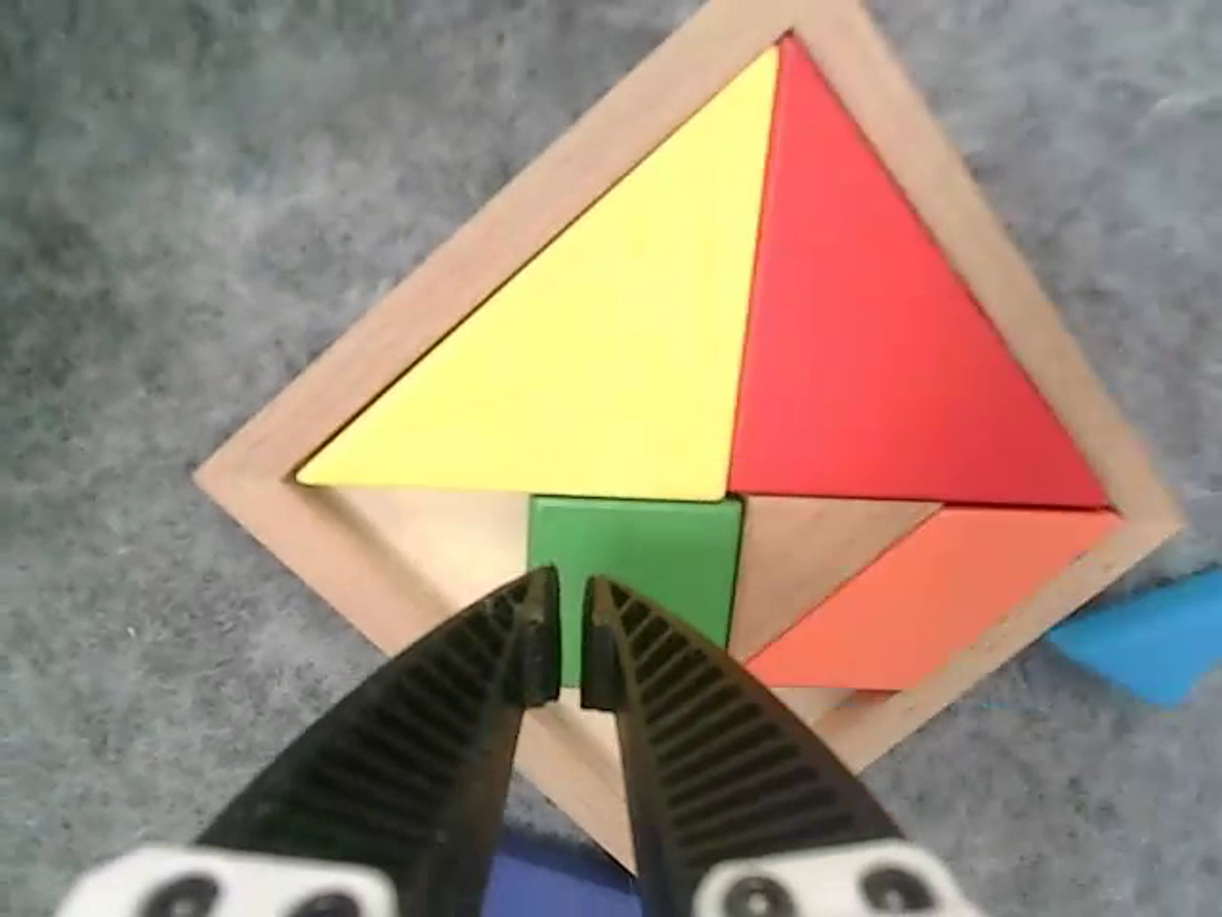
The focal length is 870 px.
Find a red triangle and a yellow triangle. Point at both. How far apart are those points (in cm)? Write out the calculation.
Red triangle: pixel (884, 390), depth ≈ 13.9 cm
Yellow triangle: pixel (587, 381), depth ≈ 13.5 cm
Offset across the image ≈ 4.7 cm
Depth offset = 13.9 - 13.5 = 0.4 cm
Distance = √(offset across the image² + depth offset²) = √(4.7² + 0.4²) = 4.7 cm
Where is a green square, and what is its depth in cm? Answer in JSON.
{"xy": [669, 549], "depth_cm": 14.3}
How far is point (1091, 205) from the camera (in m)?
0.146
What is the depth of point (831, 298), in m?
0.134
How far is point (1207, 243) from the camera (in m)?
0.149
